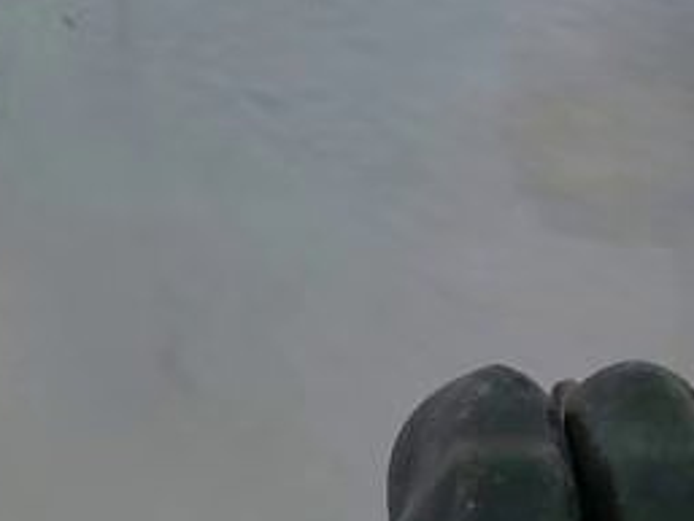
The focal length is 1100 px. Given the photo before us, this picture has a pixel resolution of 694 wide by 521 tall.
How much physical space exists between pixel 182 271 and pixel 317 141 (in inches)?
2.20

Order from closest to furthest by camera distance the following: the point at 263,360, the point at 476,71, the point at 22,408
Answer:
the point at 476,71 < the point at 263,360 < the point at 22,408

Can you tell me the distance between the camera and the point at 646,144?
0.200 m

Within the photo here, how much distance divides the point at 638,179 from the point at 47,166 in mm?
145

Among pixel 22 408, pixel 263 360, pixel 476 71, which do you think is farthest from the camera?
pixel 22 408

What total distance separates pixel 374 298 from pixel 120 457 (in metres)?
0.109

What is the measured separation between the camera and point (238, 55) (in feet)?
0.764

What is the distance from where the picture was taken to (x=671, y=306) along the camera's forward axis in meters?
0.212

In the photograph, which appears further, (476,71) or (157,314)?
(157,314)

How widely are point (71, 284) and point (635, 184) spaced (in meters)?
0.153

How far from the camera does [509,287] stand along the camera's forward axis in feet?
0.746

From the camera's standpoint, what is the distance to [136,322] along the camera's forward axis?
0.286m

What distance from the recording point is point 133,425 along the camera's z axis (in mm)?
305

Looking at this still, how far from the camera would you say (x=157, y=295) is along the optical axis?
27.7 cm

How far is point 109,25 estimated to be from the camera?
0.807 feet

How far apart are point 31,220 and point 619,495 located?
23.7 cm

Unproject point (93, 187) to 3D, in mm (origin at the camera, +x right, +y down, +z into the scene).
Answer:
(-60, -17, 271)

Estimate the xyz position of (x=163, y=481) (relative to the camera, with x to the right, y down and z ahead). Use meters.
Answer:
(-0.051, 0.062, 0.310)

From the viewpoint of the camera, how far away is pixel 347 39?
0.219 metres

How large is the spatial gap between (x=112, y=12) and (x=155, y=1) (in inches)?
0.47

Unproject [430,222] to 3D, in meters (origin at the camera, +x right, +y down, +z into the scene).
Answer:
(0.017, -0.008, 0.229)
